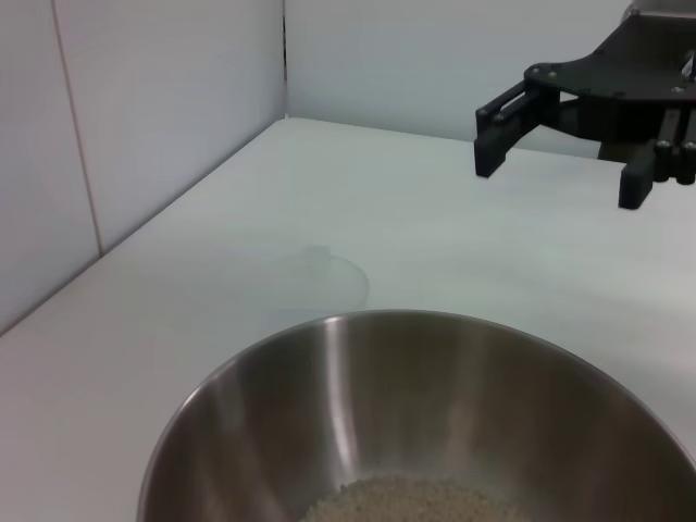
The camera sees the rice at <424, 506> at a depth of 0.348 m.
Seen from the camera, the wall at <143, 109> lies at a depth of 0.577 m.
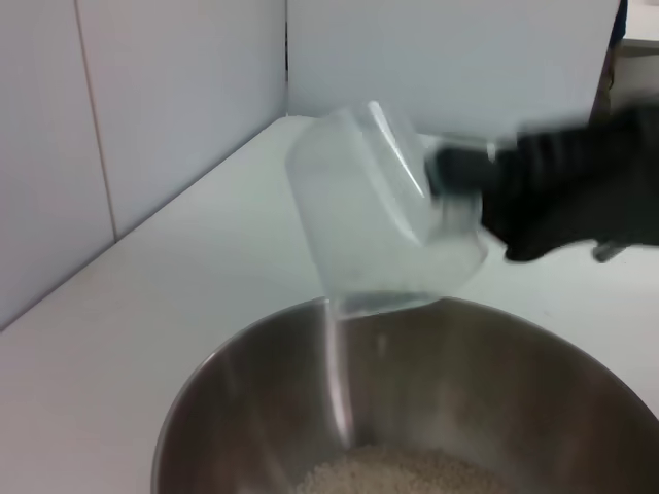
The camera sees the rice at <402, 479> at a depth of 0.352 m.
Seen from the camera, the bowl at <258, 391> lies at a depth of 0.324 m.
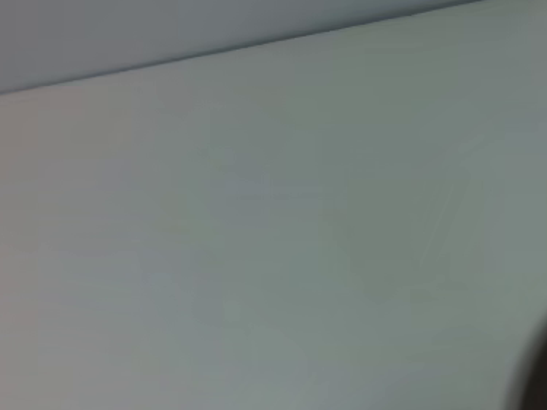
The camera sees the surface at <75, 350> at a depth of 0.297 m.
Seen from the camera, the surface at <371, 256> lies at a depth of 0.355 m.
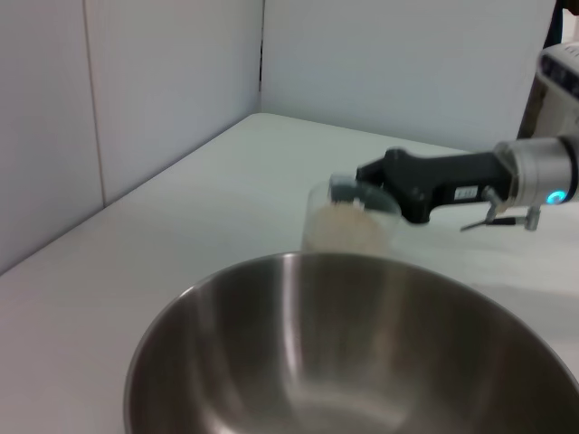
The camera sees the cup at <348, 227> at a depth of 0.424 m.
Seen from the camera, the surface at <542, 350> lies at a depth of 0.296 m.
